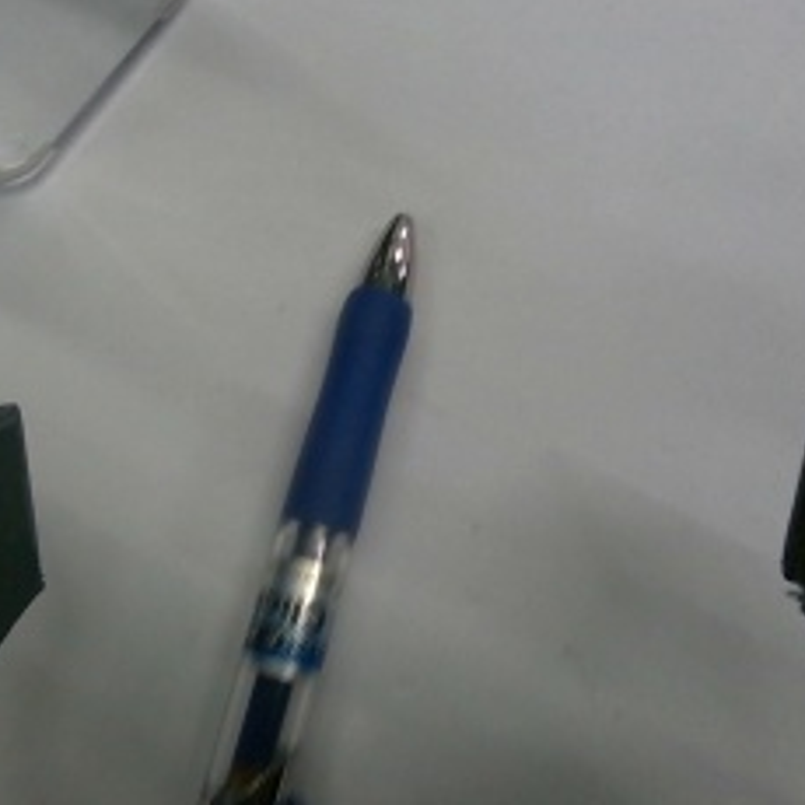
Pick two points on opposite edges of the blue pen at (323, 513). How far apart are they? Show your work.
Physical span ≈ 1.1 cm
Opposite edges: (286, 504), (357, 523)
Span in pixels = √((357 - 286)² + (523 - 504)²) = 73 px
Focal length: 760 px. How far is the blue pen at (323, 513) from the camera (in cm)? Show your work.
Depth = focal length · physical span / span in pixels = 760 · 1.1 / 73 = 11.5 cm
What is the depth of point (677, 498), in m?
0.12
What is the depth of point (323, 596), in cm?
11.1
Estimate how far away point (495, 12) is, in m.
0.15
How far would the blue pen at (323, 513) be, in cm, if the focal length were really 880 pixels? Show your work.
Depth = focal length · physical span / span in pixels = 880 · 1.1 / 73 = 13.3 cm
